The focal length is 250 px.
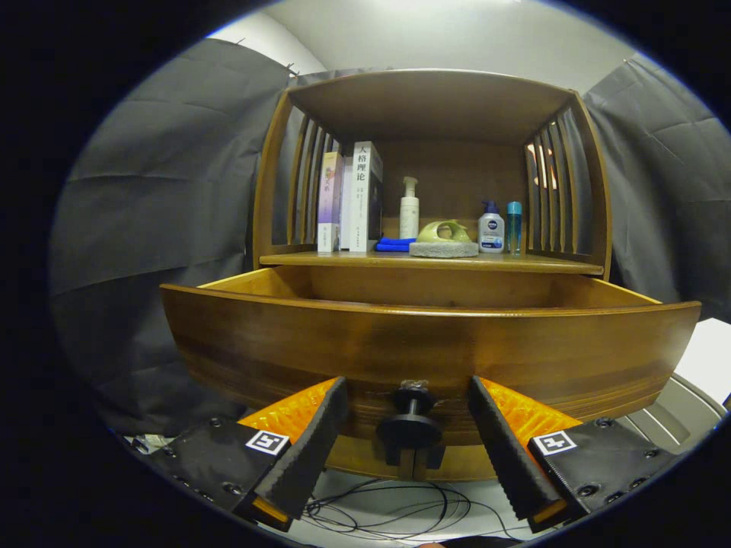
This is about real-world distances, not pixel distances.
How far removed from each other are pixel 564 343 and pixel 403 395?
10.9 cm

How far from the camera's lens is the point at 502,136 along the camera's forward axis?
489 millimetres

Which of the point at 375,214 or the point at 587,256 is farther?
the point at 375,214

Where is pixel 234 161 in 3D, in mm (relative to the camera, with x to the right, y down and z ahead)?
(-570, -524, 824)

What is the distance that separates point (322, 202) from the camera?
0.477m

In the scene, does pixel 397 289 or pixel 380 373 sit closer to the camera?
pixel 380 373

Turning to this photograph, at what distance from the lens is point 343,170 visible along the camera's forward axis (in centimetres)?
49.8

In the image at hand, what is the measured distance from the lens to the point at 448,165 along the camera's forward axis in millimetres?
592

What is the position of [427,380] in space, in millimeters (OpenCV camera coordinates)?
(36, 75, 137)

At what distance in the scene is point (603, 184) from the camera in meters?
0.207

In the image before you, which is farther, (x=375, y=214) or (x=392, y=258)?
(x=375, y=214)

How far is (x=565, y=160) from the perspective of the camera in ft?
1.005

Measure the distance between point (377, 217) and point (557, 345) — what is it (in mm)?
504

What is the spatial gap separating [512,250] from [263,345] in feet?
1.800

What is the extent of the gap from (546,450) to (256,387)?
0.203 m

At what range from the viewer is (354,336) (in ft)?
0.473

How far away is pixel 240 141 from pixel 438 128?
839mm

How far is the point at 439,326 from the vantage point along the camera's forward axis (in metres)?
0.131

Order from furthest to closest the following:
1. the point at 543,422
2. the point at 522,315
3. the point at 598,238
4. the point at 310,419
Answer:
the point at 598,238
the point at 522,315
the point at 310,419
the point at 543,422

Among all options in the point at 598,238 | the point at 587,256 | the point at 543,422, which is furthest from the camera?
the point at 587,256

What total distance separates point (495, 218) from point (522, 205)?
0.505 feet

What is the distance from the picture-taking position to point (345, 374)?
0.150 m

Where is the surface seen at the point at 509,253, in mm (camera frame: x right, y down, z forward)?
(332, -60, 514)
